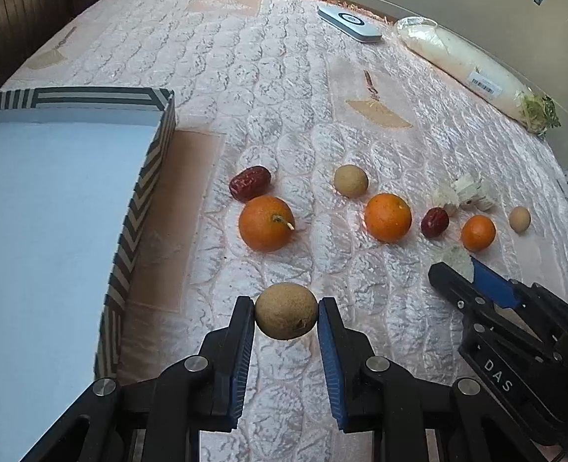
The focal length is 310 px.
<question>Kindly provide the distance between the date seen at (250, 183) and the box seen at (40, 229). Measure in millimeters. A rough figure will do.</question>
<answer>146</answer>
<question>Tell me the distance from the viewpoint to the brown longan seen at (287, 318). Measure in millimeters. A rough figure will do.</question>
<answer>111</answer>
<question>Along the viewing direction, how far away is the date seen at (250, 183)? Measure in millimeters. A rough figure will do.</question>
<answer>192</answer>
<question>Give me the direct distance from the brown longan seen at (287, 318) to the bed seen at (268, 75). Measure in millimeters. A rough figure will do.</question>
<answer>250</answer>
<question>How far does the spot at pixel (96, 403) lie from the point of view of this shot? Measure in millimeters. A rough figure will do.</question>
<answer>58</answer>
<question>How far away from the viewer does the box seen at (40, 229) sit? Measure in millimeters. A rough figure will do.</question>
<answer>155</answer>
<question>How much distance separates the camera from the spot at pixel (138, 248)? Measure in millimeters. A rough figure will do.</question>
<answer>168</answer>
